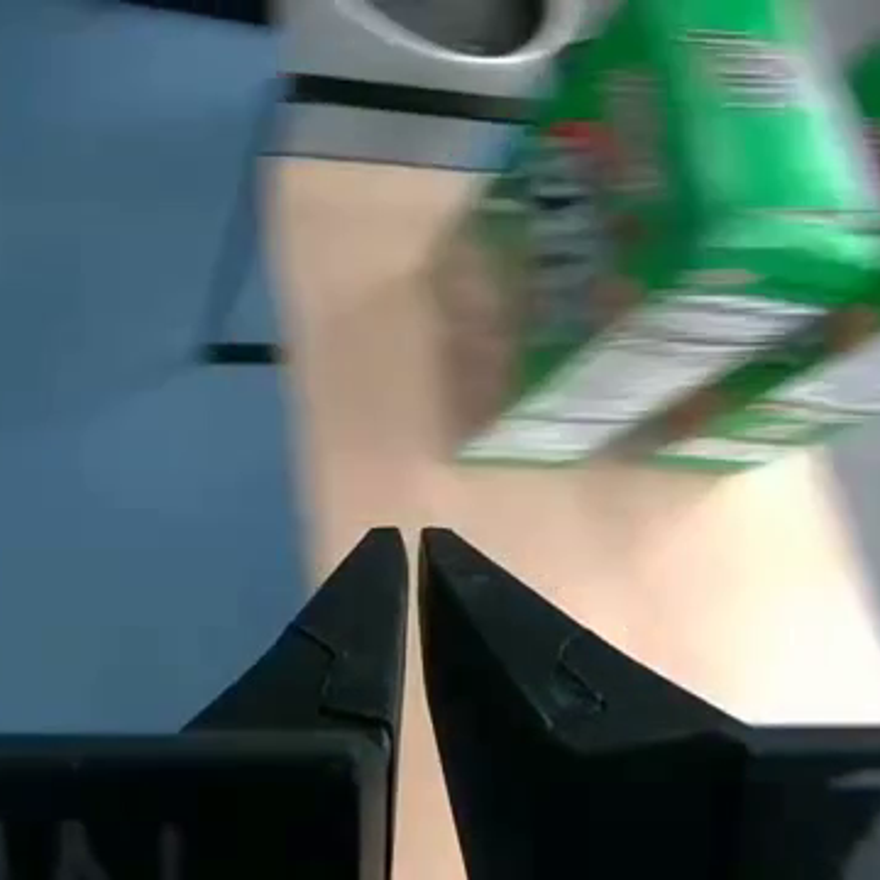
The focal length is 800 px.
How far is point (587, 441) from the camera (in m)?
0.231
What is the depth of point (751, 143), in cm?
14.7
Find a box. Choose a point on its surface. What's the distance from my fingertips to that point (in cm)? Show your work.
Where the fingertips would meet: at (426, 573), depth ≈ 10.9 cm
Box: at (678, 223), depth ≈ 15.6 cm
Ahead = object depth - fingertip depth = 15.6 - 10.9 = 4.7 cm
Right of the fingertips ≈ 5.4 cm
Down from the fingertips ≈ -6.1 cm
Distance = sqrt(ahead^2 + right^2 + down^2) = sqrt(4.7^2 + 5.4^2 + (-6.1)^2) = 9.4 cm
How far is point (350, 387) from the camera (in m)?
0.244
